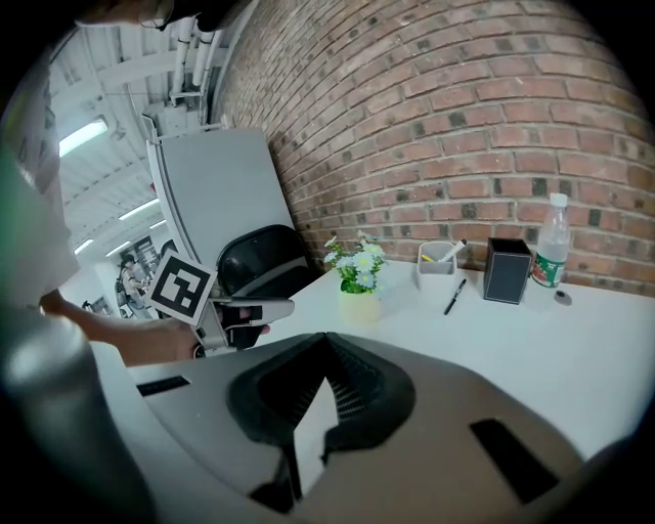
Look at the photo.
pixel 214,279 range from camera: 147 millimetres
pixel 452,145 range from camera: 271 millimetres
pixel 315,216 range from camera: 765 millimetres
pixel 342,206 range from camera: 619 millimetres
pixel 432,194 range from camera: 370 millimetres
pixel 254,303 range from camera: 180 millimetres
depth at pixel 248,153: 597 millimetres
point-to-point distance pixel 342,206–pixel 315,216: 191 millimetres
